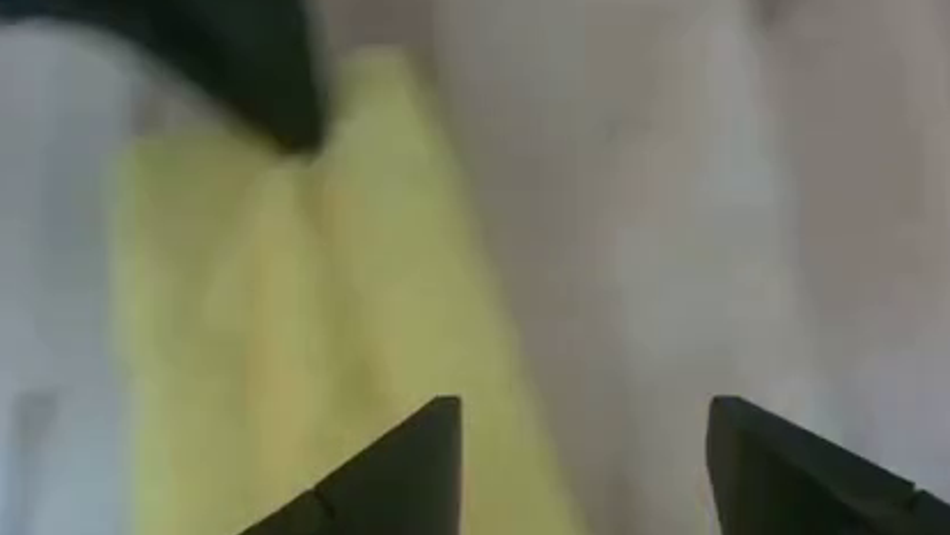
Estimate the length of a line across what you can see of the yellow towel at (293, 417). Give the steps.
Physical size ≈ 11.2 cm
Edge pixels: (135, 473), (515, 341)
Size in the image = √((515 − 135)² + (473 − 341)²) = 402 px
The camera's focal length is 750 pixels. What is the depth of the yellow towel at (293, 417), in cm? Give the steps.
Distance = focal length × physical size ÷ size in the image = 750 × 11.2 ÷ 402 = 20.9 cm
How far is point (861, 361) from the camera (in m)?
0.174
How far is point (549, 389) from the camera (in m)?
0.188
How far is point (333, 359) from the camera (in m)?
0.200
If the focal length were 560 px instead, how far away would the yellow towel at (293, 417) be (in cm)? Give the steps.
Distance = focal length × physical size ÷ size in the image = 560 × 11.2 ÷ 402 = 15.6 cm
